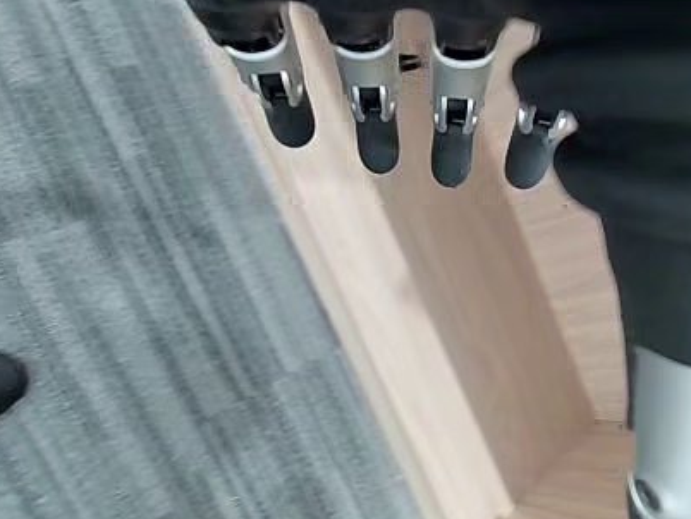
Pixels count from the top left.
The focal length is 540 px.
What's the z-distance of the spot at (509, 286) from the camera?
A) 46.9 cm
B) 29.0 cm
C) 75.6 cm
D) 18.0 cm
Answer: C
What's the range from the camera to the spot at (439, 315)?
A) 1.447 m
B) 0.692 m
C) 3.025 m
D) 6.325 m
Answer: B
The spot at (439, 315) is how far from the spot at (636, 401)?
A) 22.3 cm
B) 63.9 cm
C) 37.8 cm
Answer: B
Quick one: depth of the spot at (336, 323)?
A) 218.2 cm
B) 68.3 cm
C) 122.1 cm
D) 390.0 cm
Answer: B
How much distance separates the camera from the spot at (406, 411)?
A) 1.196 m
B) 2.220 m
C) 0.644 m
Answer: C
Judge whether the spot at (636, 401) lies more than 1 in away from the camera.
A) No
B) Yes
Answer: B
